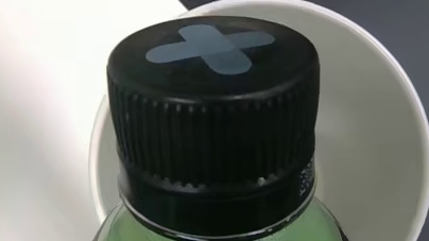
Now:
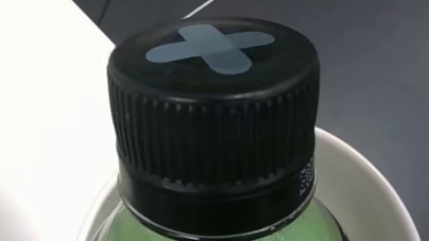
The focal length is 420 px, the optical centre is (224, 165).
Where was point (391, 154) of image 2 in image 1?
hidden
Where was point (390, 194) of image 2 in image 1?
[406, 80]
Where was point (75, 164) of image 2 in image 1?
[94, 69]
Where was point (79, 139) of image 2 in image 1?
[97, 45]
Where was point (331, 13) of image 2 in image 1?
out of view
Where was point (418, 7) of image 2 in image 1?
out of view
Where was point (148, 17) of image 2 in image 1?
out of view
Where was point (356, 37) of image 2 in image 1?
out of view
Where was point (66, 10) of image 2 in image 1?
out of view
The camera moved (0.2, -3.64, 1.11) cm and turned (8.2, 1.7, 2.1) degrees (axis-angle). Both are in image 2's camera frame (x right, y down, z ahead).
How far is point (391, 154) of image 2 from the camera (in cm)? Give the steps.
Same point in image 1: hidden, so can't triangulate
Estimated depth ≈ 122.3 cm
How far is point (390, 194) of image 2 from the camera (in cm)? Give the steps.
Same point in image 1: (406, 80)
Lens distortion: small
Corrected for the turn = (406, 80) rotated by (-8.2, -1.7, -2.1) degrees = (386, 136)
Shift in y = 136 - 194 = -58 px
Pixels from centre = 136 - 165 = -29 px
Depth = (focal length × move down - pixels from centre × move ahead) / shift = (420 × (-3.64) - (-29) × 1.11) / (-58) = (-1528.8 - (-32.19)) / (-58) = -1496.61 / (-58) = 25.8 cm
